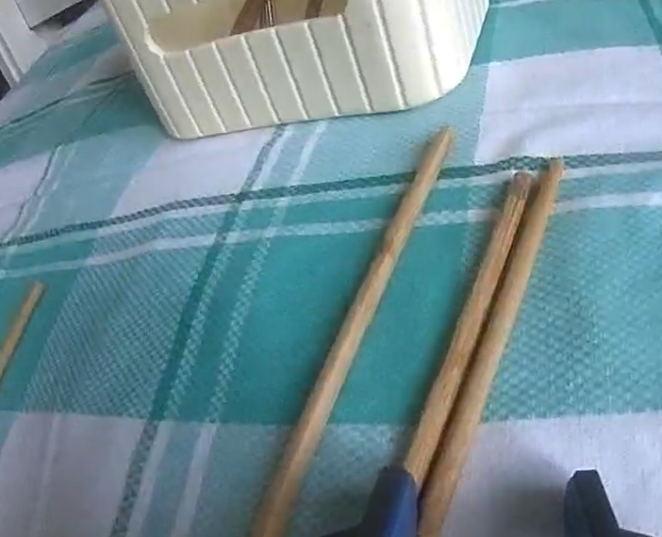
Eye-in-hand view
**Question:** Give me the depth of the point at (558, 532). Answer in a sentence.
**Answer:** That's 109 millimeters.

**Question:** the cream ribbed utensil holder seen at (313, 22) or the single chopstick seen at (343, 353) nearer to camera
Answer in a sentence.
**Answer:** The single chopstick is in front.

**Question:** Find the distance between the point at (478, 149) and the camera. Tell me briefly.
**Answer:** Roughly 203 millimeters.

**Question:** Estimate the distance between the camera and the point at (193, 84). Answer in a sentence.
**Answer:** Its depth is about 256 millimeters.

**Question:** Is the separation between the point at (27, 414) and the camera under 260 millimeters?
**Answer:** yes

